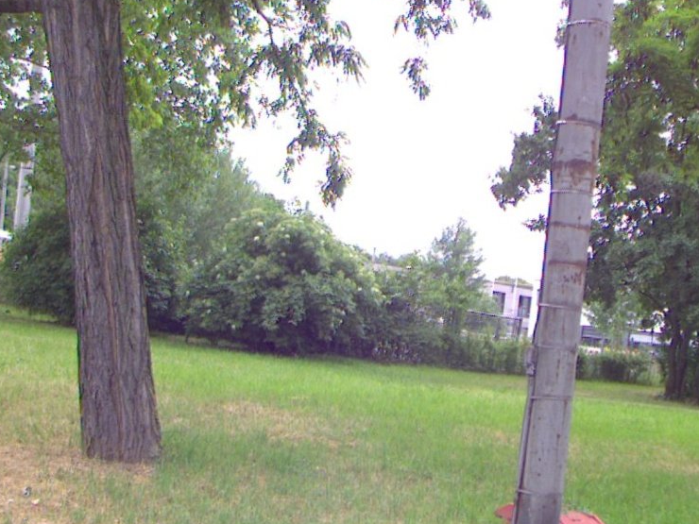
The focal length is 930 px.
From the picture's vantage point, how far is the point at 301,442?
9303 millimetres

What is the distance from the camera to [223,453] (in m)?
7.77

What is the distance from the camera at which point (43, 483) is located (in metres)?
6.29

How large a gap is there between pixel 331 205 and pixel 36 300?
713 inches

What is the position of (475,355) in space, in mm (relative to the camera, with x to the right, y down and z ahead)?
(4257, 3049, 31256)

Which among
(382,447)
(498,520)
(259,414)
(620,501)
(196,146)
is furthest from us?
(196,146)

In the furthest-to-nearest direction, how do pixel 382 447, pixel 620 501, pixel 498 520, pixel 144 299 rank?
pixel 382 447 > pixel 620 501 > pixel 144 299 > pixel 498 520

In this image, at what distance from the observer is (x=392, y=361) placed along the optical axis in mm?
28026

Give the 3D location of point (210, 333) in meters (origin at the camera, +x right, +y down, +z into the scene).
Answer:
(-3.97, 1.97, 26.56)

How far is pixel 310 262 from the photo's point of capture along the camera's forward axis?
80.2 feet

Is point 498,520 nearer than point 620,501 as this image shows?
Yes

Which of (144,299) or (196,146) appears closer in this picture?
(144,299)

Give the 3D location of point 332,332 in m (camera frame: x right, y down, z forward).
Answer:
(-0.50, 2.14, 29.02)

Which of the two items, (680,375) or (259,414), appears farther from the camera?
(680,375)

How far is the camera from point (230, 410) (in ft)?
36.2

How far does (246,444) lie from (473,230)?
6582 centimetres

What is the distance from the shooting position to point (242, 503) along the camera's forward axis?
6.20 metres

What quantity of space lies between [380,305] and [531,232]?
690 cm

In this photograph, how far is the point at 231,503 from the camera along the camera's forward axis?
20.8ft

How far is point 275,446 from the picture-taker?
28.8 feet

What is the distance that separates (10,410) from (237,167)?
5401cm

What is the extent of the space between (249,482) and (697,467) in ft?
22.1

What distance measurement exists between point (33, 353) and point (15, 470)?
9.25 meters
